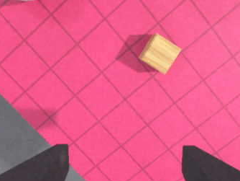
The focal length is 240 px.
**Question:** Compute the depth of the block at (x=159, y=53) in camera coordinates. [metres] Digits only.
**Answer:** 0.226

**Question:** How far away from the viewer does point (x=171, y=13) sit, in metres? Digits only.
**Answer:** 0.247

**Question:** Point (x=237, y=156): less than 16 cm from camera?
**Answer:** no

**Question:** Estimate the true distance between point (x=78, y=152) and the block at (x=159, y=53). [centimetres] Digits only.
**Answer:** 14.4

